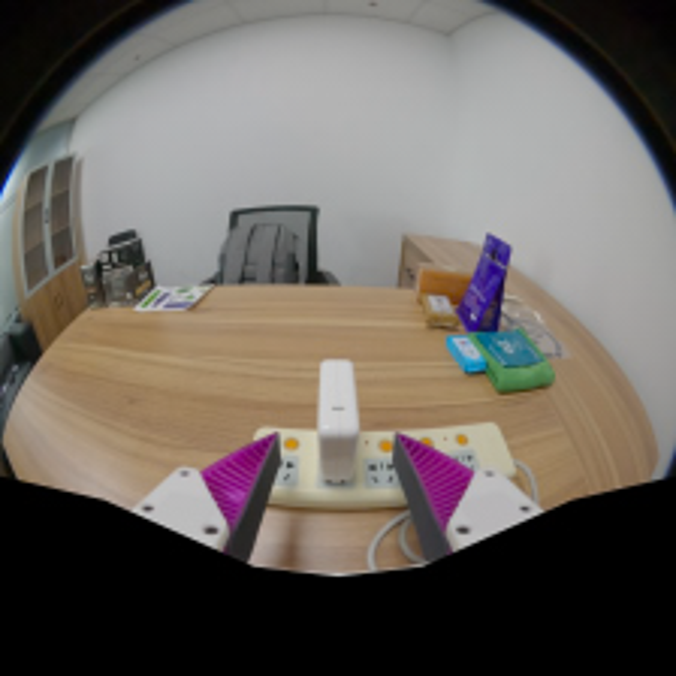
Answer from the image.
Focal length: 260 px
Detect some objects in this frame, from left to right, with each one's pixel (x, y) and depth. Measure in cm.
paper booklet: [161, 297], 56.6 cm
gray backpack: [251, 251], 96.5 cm
black office chair: [273, 242], 97.2 cm
white power strip: [300, 481], 20.3 cm
white power adapter: [336, 408], 17.3 cm
wooden cabinet: [414, 248], 108.6 cm
blue small packet: [460, 348], 40.0 cm
purple snack bag: [478, 309], 45.7 cm
green tissue pack: [511, 360], 36.5 cm
clear plastic bag: [514, 312], 57.0 cm

